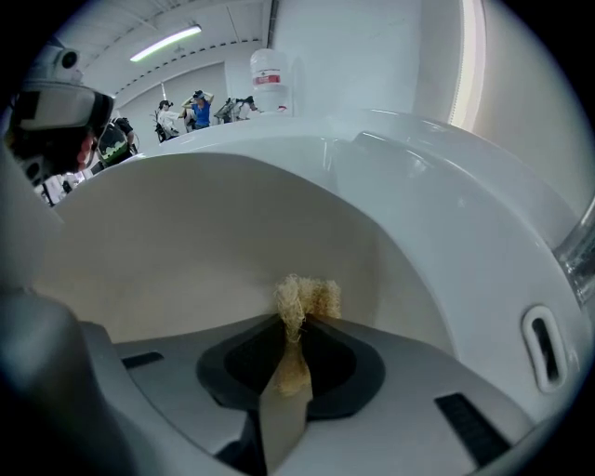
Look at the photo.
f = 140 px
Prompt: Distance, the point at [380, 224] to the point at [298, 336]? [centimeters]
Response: About 11.6 cm.

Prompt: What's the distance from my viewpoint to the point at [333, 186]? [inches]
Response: Maybe 7.0 in.

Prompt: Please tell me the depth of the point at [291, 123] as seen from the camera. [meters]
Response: The depth is 0.266 m.

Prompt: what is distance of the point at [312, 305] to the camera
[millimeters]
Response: The camera is 110 mm from the point at [312, 305].

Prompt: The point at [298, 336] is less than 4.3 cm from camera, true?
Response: No

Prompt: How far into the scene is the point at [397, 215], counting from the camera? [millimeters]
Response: It's about 99 mm away.

